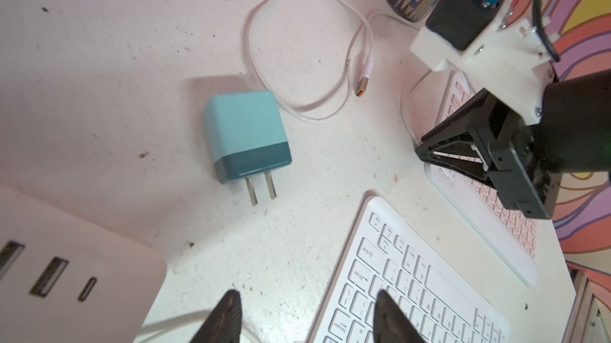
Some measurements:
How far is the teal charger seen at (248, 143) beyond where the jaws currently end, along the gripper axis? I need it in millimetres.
70

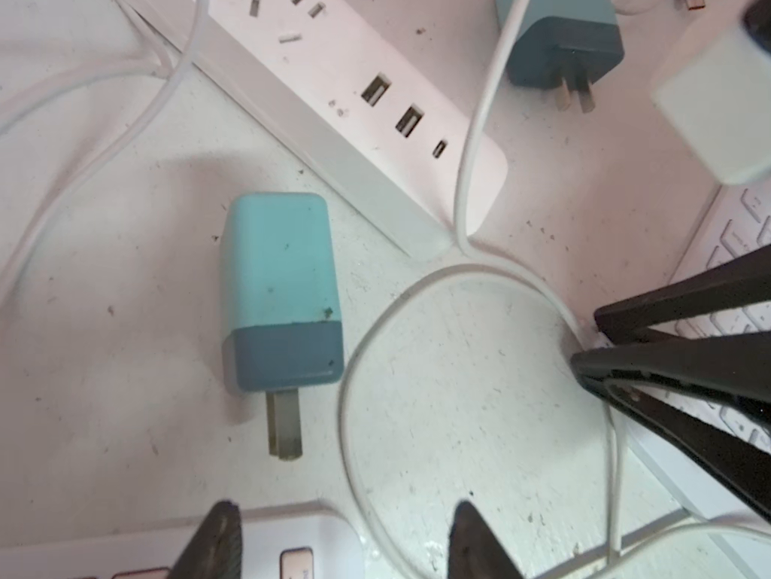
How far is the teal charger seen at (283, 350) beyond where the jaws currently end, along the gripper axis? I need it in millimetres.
32

